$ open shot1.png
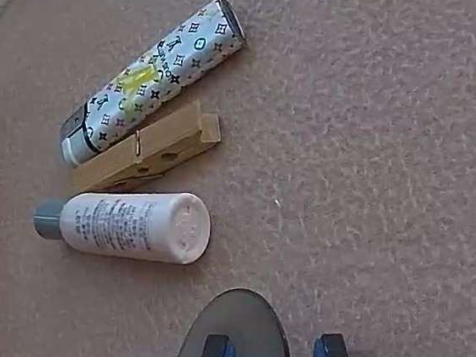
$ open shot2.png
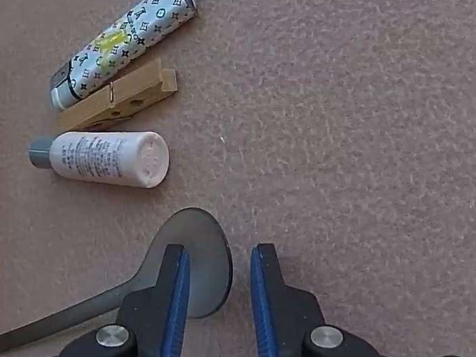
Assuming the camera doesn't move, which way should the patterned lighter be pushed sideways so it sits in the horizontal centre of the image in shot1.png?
Right
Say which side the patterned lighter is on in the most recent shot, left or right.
Left
